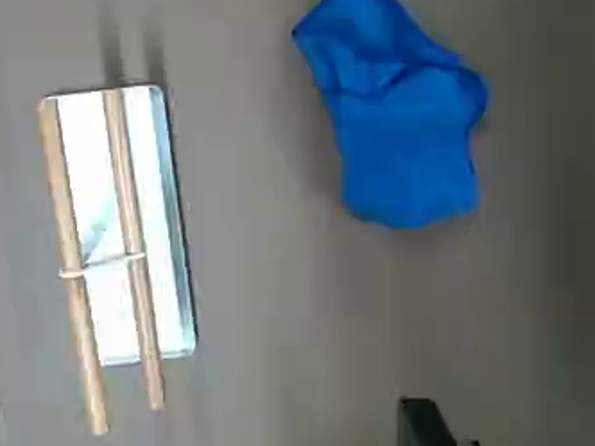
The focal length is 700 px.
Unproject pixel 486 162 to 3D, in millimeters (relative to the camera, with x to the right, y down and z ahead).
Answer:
(164, -54, 620)

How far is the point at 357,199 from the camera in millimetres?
598

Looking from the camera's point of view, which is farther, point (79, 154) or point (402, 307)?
point (402, 307)

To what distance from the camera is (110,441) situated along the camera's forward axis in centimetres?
63.3

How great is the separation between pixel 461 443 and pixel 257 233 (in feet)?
0.900

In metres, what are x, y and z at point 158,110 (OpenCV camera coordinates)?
(-0.117, -0.095, 0.572)

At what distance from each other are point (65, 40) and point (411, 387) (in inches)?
17.04

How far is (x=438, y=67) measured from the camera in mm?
576

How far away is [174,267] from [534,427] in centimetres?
36.5

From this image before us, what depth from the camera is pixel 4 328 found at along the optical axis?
1.977 feet

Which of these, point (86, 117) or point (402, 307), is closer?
point (86, 117)

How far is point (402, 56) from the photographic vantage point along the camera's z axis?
0.580 meters

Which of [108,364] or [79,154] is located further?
[108,364]

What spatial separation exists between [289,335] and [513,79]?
297mm

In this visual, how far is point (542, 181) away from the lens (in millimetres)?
628

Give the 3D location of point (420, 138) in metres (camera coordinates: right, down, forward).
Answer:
(0.101, -0.071, 0.586)

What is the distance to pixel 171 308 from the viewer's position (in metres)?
0.602

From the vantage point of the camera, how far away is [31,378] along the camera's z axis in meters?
0.614

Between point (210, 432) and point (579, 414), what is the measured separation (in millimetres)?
341

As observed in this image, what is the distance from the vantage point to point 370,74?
577 millimetres

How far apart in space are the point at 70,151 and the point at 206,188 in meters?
0.120
